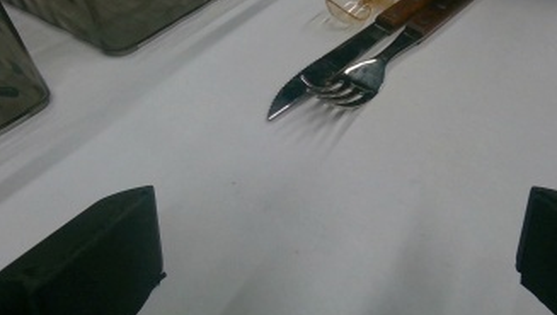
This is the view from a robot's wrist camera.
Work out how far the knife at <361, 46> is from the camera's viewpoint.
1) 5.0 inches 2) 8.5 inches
2) 8.5 inches
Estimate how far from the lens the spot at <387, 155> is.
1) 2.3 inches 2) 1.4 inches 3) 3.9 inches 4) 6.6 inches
4) 6.6 inches
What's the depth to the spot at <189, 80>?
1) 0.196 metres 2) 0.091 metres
1) 0.196 metres
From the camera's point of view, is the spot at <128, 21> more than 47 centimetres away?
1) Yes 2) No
2) No
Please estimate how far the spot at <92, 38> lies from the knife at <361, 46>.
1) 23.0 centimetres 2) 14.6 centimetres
2) 14.6 centimetres
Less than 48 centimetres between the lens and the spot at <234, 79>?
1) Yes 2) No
1) Yes
